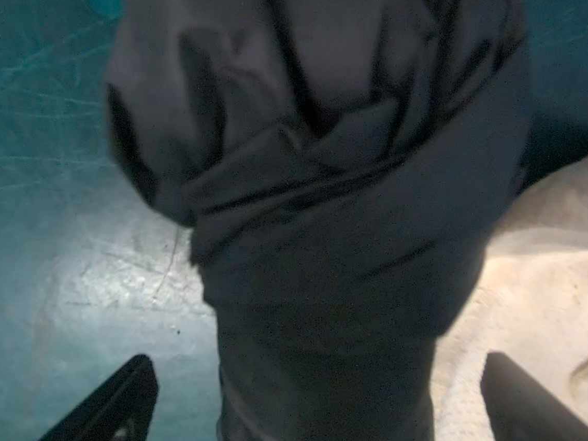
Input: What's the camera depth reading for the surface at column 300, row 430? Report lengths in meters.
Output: 0.077 meters
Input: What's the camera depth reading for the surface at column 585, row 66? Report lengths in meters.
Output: 0.105 meters
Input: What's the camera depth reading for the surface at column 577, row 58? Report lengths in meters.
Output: 0.104 meters
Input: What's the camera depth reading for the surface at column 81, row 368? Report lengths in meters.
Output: 0.142 meters
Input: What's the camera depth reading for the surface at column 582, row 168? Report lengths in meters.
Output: 0.095 meters
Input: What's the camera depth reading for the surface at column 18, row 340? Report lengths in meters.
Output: 0.137 meters
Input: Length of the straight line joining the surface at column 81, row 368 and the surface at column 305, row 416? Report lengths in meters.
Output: 0.107 meters
